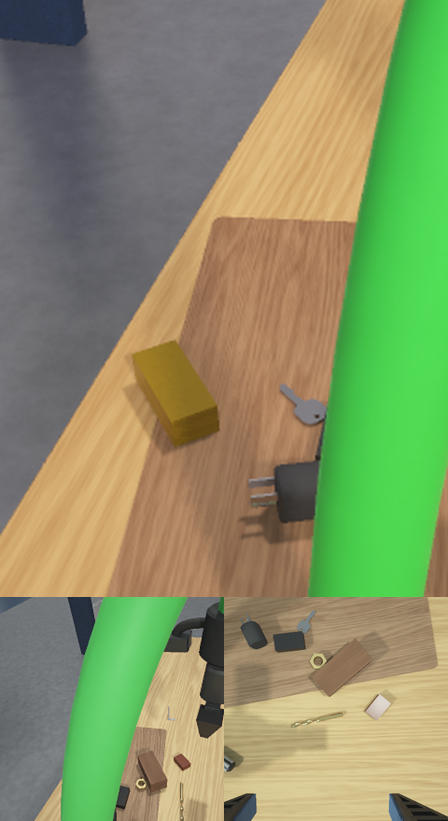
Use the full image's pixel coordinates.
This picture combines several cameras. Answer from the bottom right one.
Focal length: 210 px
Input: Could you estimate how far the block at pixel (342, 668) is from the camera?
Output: 33.2 cm.
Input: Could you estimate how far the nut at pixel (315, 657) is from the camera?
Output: 36.1 cm.
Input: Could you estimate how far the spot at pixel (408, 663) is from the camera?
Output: 36.7 cm.
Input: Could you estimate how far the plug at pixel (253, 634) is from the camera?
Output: 33.7 cm.
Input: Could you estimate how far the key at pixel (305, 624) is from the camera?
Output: 36.5 cm.
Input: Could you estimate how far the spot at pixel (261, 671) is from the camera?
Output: 37.7 cm.
